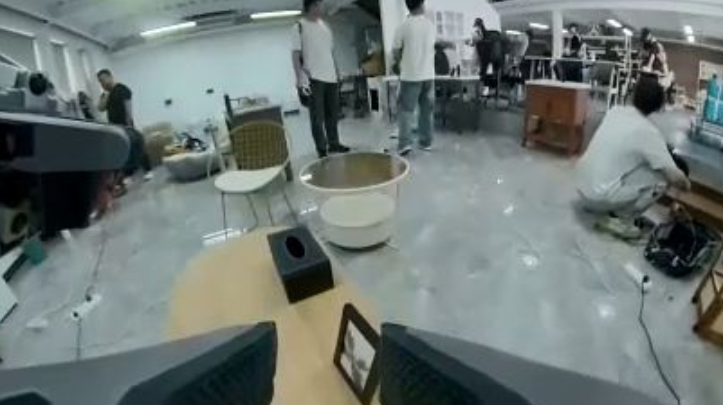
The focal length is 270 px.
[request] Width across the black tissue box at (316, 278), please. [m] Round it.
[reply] ~0.12 meters
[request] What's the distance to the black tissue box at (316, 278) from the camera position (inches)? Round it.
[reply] ~25 inches
